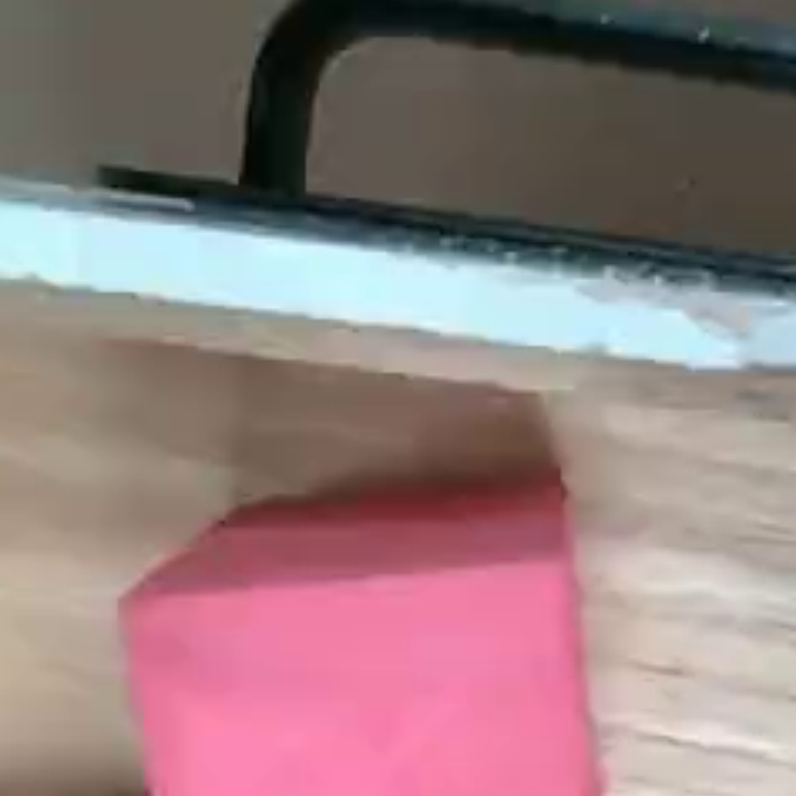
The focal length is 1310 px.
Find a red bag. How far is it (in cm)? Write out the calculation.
Location: (384, 743)
Opposite edges: (145, 771), (589, 718)
Apparent span = sqrt((589 - 145)^2 + (771 - 718)^2) = 447 px
True span ≈ 5.6 cm
Distance = focal length * true span / apparent span = 1310 * 5.6 / 447 = 16.4 cm
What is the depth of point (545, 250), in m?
0.169
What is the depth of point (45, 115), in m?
0.310
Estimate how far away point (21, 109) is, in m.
0.309
